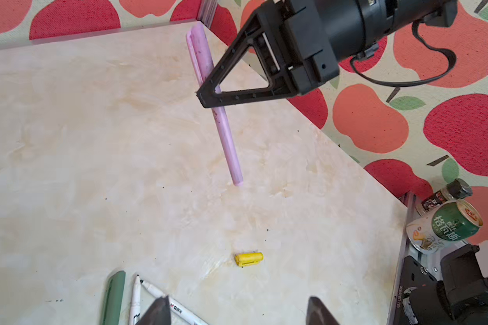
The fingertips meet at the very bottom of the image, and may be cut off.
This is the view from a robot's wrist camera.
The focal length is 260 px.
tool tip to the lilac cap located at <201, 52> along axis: 0.176 m
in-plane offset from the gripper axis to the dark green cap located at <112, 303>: left 0.128 m, down 0.160 m
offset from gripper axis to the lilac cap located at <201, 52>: left 0.028 m, up 0.064 m
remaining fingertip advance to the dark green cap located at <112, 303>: 0.121 m
